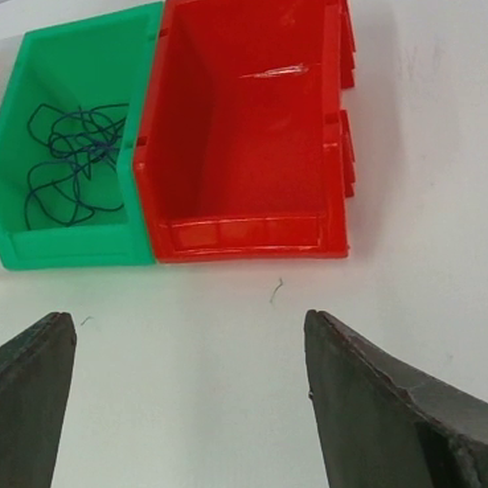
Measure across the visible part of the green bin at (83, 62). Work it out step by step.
Actual size ≈ 18.2 cm
Edges: (63, 266), (71, 23)
Size in pixels = √((71 - 63)² + (266 - 23)²) = 243 px
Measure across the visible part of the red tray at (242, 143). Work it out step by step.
Actual size ≈ 12.1 cm
Edges: (144, 112), (344, 112)
Size in pixels = 344 - 144 = 200 px
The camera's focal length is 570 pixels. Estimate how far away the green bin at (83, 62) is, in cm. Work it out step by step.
Distance from the camera = focal length × actual size / size in pixels = 570 × 18.2 / 243 = 42.7 cm
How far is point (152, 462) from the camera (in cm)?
34.0
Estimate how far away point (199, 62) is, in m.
0.416
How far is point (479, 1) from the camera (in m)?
0.396
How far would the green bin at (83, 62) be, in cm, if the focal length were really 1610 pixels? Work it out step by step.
Distance from the camera = focal length × actual size / size in pixels = 1610 × 18.2 / 243 = 120.6 cm
